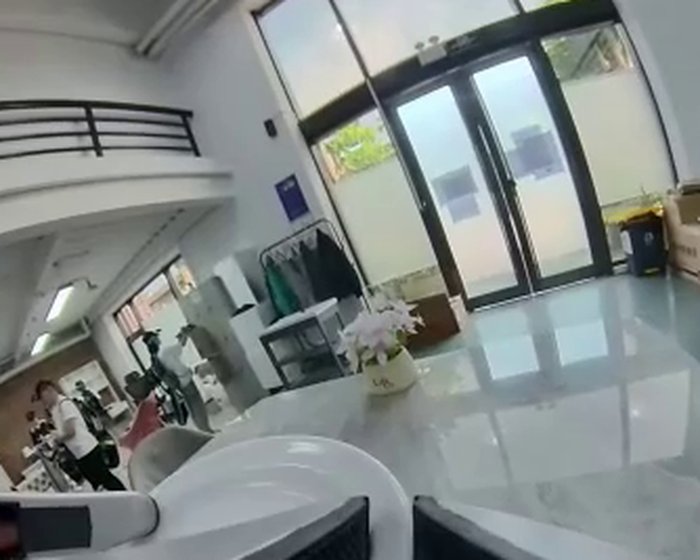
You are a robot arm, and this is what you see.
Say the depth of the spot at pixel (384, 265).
3.52 m.
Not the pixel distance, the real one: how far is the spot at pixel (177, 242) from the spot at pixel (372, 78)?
3.17 m.
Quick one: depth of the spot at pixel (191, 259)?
4.23 m.
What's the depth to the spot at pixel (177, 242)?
4.23 m.
